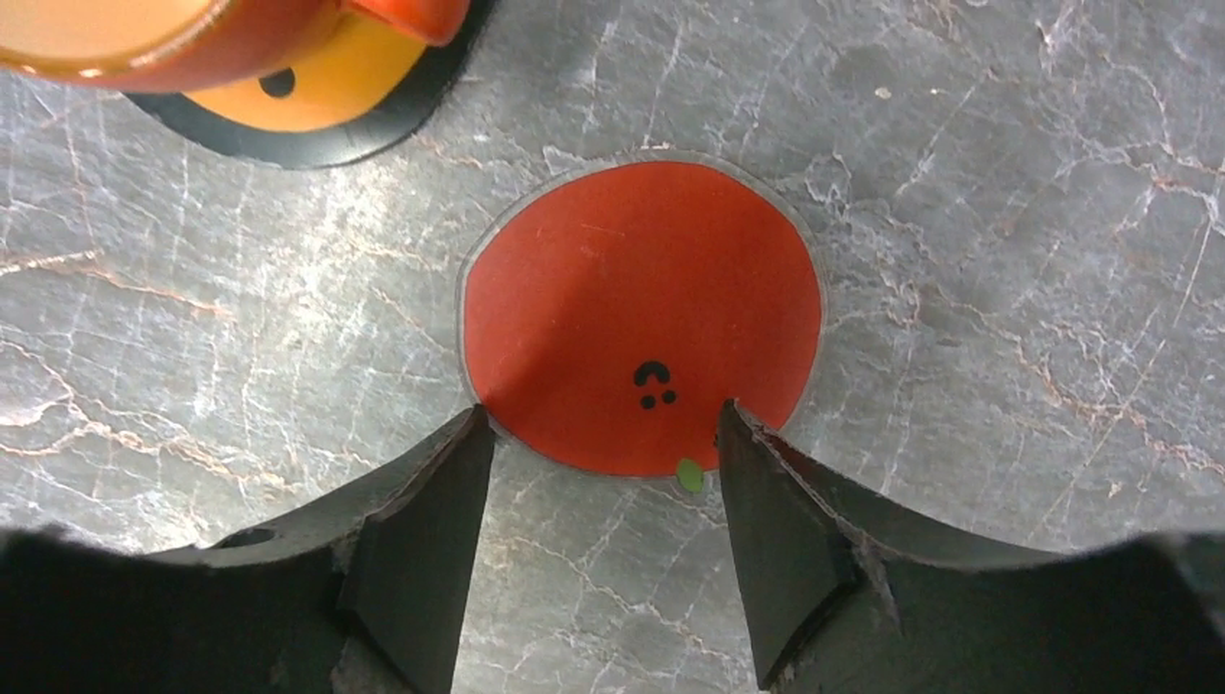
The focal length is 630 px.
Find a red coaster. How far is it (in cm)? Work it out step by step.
Location: (645, 292)
Edge pixels: (462, 318), (821, 318)
Span in the image = 821 - 462 = 359 px
Actual span: about 8.6 cm
Distance from the camera = focal length * actual span / span in the image = 630 * 8.6 / 359 = 15.1 cm
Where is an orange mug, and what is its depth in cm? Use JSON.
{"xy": [116, 44], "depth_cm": 8.1}
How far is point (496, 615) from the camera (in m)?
0.166
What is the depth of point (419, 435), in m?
0.154
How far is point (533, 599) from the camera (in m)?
0.165
